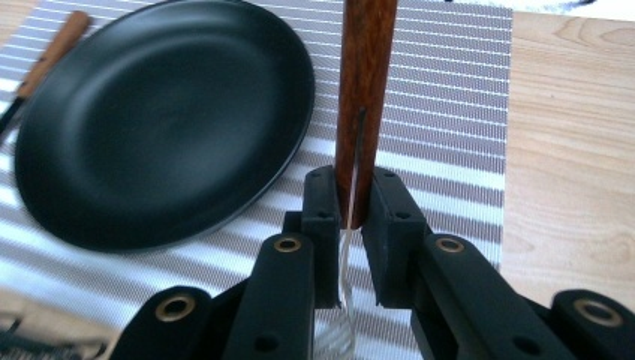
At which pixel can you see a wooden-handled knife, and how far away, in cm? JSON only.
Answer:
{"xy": [53, 51], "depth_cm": 28.7}

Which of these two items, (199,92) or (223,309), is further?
(199,92)

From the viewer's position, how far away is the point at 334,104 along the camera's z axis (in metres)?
0.237

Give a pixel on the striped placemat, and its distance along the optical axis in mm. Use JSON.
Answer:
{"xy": [451, 113], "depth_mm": 223}

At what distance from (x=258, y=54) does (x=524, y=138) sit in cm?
19.7

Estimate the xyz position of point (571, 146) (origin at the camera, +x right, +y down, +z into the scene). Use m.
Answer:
(0.160, -0.021, 0.203)

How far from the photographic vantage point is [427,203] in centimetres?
19.9

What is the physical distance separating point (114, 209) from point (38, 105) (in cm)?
10.7

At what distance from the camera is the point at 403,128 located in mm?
223

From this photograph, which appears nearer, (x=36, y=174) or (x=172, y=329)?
(x=172, y=329)

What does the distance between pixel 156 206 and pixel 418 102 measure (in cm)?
19.1

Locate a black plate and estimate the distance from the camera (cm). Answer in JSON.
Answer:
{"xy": [165, 122], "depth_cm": 24.1}

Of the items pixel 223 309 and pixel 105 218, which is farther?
pixel 105 218

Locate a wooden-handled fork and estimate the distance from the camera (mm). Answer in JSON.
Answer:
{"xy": [363, 98], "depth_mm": 78}

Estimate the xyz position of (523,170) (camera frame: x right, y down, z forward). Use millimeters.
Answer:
(128, -6, 200)

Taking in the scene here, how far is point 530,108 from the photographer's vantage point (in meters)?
0.217

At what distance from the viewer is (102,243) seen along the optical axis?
186 millimetres

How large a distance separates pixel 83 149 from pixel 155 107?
0.059 metres

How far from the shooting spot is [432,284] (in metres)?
0.067

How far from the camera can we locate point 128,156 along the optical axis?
232 millimetres

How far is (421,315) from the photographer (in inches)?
2.93
